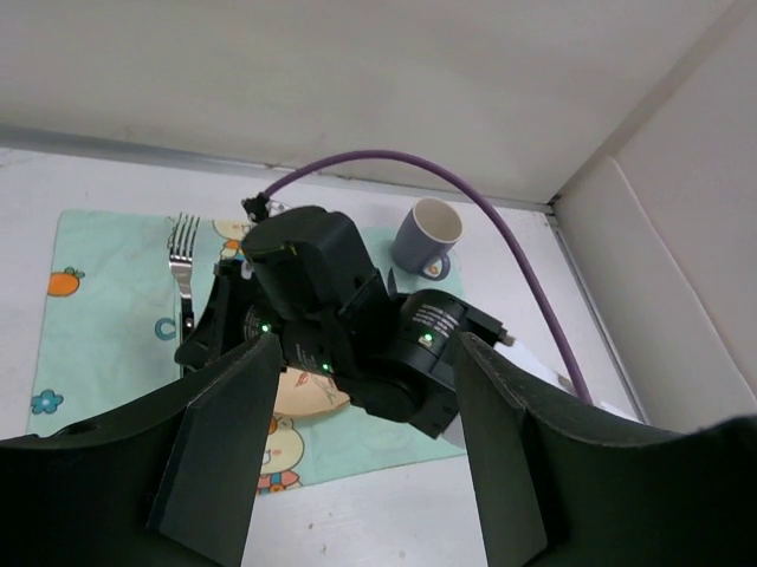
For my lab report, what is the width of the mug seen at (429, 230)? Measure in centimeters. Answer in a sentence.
To fit around the mug seen at (429, 230), the fingers should spread 8.2 cm.
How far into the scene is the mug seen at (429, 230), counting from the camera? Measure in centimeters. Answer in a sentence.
The distance between the lens and the mug seen at (429, 230) is 69.9 cm.
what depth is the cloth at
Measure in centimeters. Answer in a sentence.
The camera is separated from the cloth by 50.1 cm.
